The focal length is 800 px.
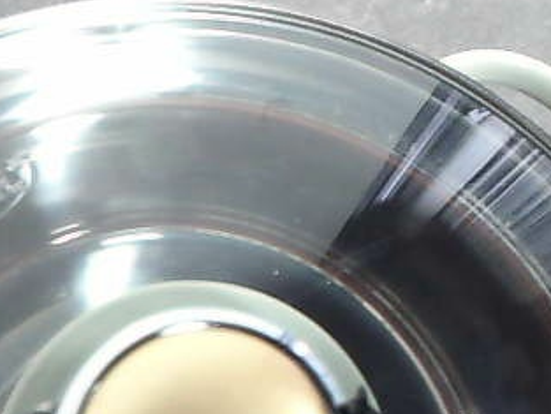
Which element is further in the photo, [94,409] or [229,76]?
[229,76]

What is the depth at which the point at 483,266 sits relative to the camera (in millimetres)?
212

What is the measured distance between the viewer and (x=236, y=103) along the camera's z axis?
8.29 inches

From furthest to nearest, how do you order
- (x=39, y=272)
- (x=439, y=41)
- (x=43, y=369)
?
(x=439, y=41)
(x=39, y=272)
(x=43, y=369)

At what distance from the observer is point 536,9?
16.04 inches

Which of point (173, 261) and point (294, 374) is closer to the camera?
point (294, 374)

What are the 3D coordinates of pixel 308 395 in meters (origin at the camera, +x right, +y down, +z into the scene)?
(0.005, 0.026, 0.108)

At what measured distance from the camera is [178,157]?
0.693 ft

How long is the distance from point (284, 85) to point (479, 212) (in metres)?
0.060

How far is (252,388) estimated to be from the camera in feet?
0.352

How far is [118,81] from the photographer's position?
20.4cm

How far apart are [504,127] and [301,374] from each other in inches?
4.80

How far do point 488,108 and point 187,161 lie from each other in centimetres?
7.8

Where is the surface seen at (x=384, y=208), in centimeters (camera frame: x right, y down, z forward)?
(2.9, 0.1, 21.8)

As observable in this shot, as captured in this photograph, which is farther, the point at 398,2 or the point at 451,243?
the point at 398,2

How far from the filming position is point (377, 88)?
0.213 meters

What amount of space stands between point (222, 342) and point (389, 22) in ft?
1.007

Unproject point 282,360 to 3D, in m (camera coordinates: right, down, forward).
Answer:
(0.001, 0.021, 0.110)

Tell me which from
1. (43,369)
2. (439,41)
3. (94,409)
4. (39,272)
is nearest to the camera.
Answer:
(94,409)

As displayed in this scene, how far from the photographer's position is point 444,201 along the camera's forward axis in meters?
0.214

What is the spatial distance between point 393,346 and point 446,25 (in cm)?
21.9

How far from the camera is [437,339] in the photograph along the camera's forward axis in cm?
21.9

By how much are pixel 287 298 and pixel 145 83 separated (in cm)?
6.9
